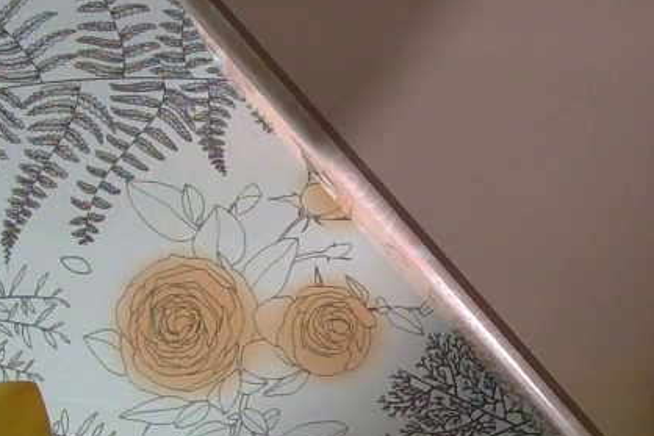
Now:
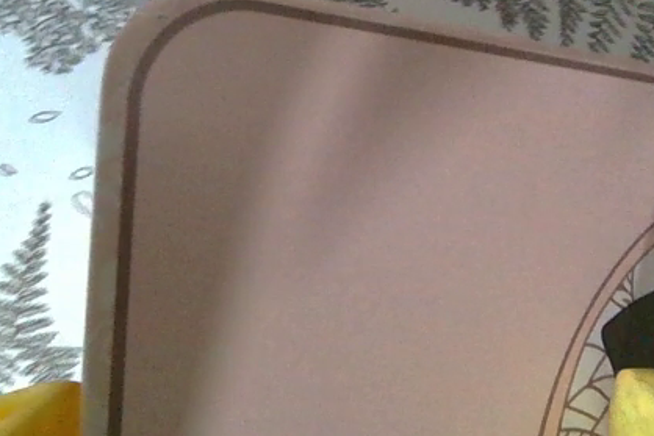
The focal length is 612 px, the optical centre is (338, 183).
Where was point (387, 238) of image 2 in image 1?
out of view
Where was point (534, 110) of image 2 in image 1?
out of view
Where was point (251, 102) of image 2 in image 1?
out of view
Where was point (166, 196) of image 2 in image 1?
out of view
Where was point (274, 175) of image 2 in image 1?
out of view
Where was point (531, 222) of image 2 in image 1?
out of view
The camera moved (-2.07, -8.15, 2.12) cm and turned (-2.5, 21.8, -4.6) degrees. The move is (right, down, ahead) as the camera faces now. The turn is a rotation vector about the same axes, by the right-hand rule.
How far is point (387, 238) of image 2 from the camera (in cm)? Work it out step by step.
Match in image 1: out of view, so can't triangulate
Estimated depth ~ 8.1 cm
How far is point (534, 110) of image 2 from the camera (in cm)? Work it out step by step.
Match in image 1: out of view, so can't triangulate
Estimated depth ~ 8.9 cm
